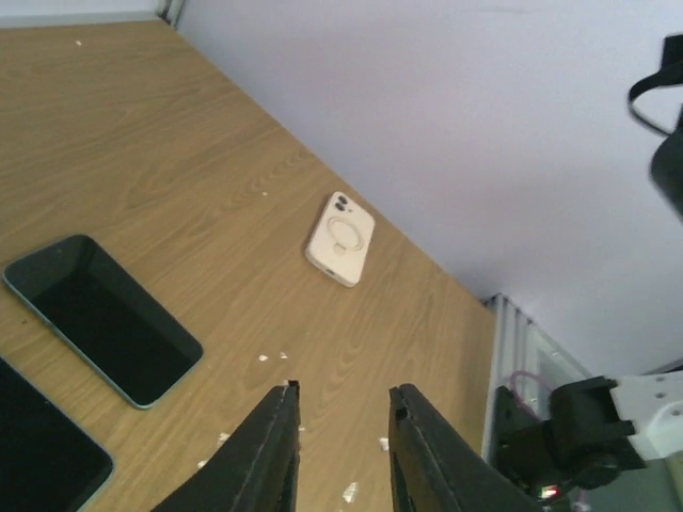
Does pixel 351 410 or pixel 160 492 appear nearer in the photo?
pixel 160 492

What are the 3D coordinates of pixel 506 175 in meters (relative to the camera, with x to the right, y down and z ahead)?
(0.250, -0.128, 0.626)

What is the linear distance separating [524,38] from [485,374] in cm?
44.6

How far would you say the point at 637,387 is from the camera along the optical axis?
392 millimetres

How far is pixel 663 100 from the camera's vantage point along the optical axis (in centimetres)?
51.0

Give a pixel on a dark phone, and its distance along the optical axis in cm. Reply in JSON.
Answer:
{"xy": [102, 319], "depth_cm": 31.5}

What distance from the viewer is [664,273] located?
0.617 meters

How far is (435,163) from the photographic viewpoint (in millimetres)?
653

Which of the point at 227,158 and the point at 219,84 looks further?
the point at 219,84

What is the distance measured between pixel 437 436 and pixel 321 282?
427 mm

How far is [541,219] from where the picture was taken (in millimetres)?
641

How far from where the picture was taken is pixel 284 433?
81 mm

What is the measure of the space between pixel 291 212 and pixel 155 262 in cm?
20.0

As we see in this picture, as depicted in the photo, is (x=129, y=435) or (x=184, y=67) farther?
(x=184, y=67)

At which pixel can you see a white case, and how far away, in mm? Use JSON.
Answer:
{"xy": [342, 239], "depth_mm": 544}

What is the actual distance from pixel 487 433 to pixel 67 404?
43.9cm

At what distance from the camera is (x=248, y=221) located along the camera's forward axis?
0.480 metres

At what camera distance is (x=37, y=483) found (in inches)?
9.49

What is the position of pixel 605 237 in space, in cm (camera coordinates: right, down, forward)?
(39.7, -3.5, 62.1)
